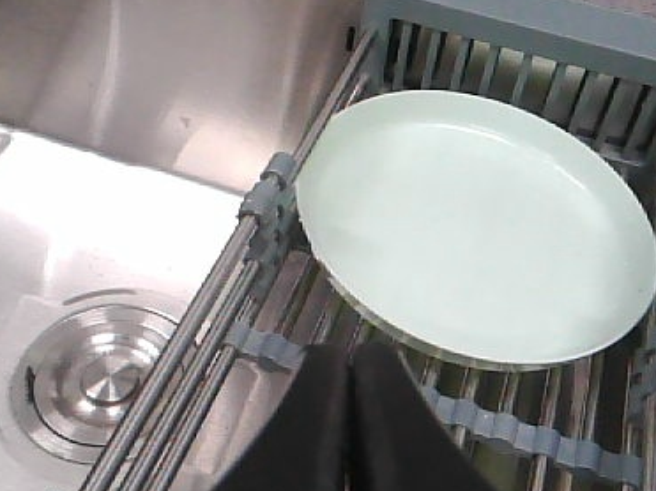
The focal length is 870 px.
<question>Give me the depth of the point at (160, 23). [cm] Round it. Tell me briefly.</question>
<answer>About 53 cm.</answer>
<question>Give me the depth of the point at (244, 355). [cm] Round it. Tell me briefly.</question>
<answer>About 36 cm.</answer>
<question>Give me the depth of the point at (76, 221). [cm] Round it. Tell me briefly.</question>
<answer>About 59 cm.</answer>
<question>Give me the depth of the point at (80, 232). [cm] Round it. Tell me briefly.</question>
<answer>About 58 cm.</answer>
